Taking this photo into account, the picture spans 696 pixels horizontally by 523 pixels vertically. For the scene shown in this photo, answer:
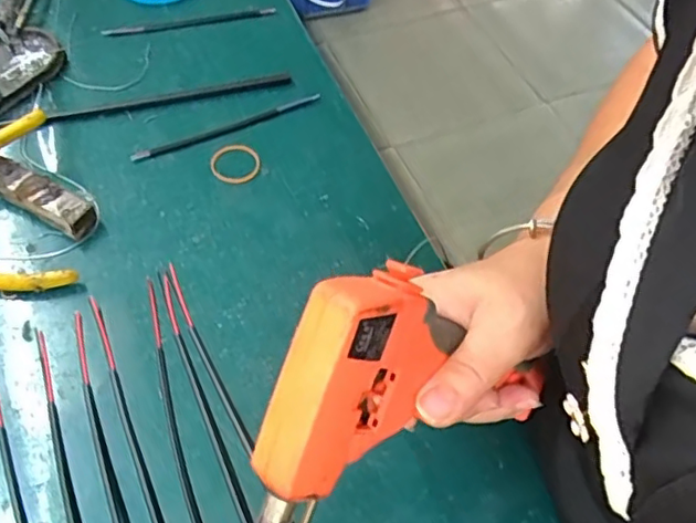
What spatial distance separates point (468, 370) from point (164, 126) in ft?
0.987

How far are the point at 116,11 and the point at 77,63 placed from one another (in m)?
0.068

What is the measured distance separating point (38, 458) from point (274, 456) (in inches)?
6.37

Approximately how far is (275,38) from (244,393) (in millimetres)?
304

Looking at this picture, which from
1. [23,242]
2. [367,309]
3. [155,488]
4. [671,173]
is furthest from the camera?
[23,242]

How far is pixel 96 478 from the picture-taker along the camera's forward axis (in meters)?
0.319

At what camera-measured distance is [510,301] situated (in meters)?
0.280

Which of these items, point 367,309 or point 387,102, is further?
point 387,102

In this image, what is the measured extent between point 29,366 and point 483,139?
4.221ft

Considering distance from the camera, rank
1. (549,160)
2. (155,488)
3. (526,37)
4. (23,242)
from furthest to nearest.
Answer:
1. (526,37)
2. (549,160)
3. (23,242)
4. (155,488)

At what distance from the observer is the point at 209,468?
329 millimetres

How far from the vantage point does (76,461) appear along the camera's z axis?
327 mm

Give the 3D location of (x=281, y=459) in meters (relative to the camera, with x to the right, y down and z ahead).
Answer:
(-0.025, 0.073, 0.238)

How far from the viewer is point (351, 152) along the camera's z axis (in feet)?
1.508

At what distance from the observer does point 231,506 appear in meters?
0.318

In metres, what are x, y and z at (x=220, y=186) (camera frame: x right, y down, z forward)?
(-0.087, -0.051, 0.434)

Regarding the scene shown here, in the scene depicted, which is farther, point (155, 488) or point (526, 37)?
point (526, 37)

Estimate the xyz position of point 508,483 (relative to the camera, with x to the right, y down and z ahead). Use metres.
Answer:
(0.080, 0.112, 0.339)

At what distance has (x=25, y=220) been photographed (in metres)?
0.406

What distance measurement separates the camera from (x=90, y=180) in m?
0.427

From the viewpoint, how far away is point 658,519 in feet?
0.633

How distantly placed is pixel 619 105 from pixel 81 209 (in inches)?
12.84

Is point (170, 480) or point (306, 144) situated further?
point (306, 144)
